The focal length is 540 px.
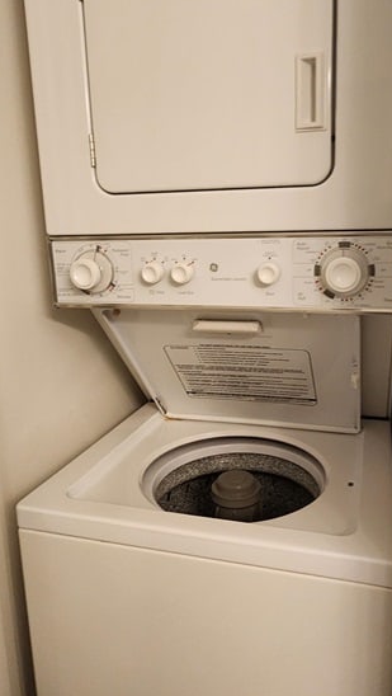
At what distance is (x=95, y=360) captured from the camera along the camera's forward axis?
1651mm

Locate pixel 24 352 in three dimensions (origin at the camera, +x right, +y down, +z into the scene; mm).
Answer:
(-419, 7, 1384)

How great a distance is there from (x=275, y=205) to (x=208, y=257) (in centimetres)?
19

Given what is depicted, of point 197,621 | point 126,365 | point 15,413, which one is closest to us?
point 197,621

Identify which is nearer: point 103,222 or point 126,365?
point 103,222

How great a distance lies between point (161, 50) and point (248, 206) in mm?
371

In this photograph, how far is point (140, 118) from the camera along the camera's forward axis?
1.17 m

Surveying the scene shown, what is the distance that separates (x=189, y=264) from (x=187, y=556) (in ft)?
1.99

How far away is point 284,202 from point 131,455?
795mm

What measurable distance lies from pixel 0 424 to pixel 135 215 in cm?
57

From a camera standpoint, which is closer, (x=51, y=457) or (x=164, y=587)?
(x=164, y=587)

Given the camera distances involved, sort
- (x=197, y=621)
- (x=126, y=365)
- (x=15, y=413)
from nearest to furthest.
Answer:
(x=197, y=621) < (x=15, y=413) < (x=126, y=365)

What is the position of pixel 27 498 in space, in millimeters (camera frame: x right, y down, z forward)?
(-373, 333, 1271)

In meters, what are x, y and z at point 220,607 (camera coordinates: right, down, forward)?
(0.05, 0.51, 1.09)

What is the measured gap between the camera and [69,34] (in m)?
1.18

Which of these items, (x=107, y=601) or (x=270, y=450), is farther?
(x=270, y=450)

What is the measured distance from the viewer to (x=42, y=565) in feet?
4.10

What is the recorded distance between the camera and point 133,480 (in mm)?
1371

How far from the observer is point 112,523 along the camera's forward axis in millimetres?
1147

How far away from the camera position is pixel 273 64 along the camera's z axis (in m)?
1.03

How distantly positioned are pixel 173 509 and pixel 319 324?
65cm

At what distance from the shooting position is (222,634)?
3.62 ft

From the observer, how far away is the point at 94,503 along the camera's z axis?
1.23 meters
